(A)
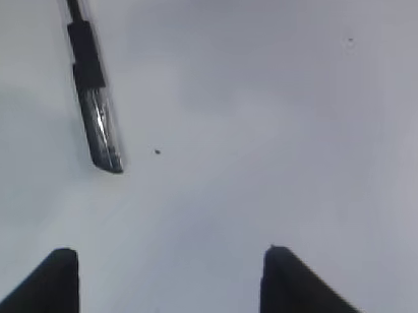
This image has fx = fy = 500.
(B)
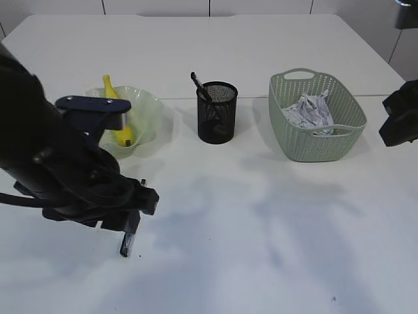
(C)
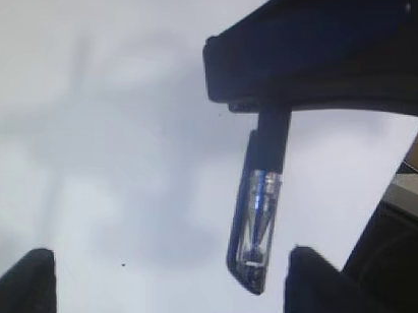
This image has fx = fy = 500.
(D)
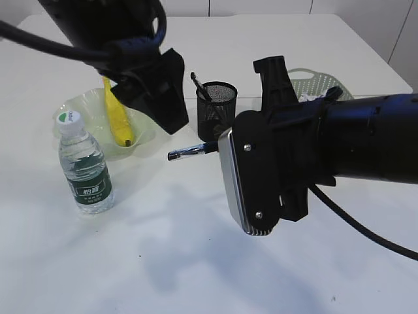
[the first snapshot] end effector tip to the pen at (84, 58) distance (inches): 5.0
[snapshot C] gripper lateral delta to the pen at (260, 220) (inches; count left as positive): -1.2
